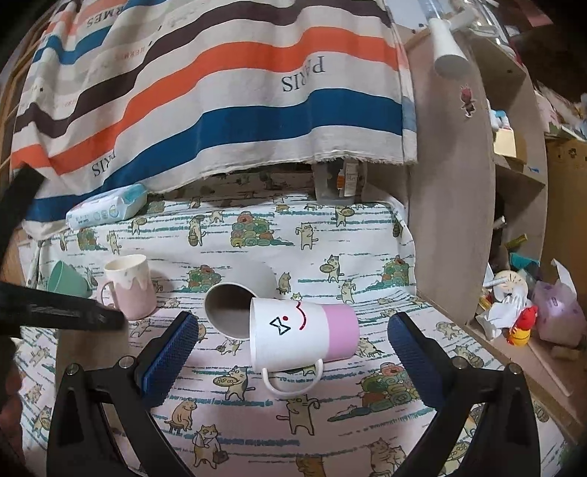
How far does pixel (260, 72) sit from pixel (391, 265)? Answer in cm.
Just about 45.3 cm.

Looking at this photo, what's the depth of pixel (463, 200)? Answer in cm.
26.2 cm.

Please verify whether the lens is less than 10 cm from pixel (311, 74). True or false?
false

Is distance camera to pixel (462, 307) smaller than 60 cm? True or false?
true

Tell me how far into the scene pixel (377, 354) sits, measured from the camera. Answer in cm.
23.4 cm or so.

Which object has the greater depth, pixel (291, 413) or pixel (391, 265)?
My answer is pixel (391, 265).

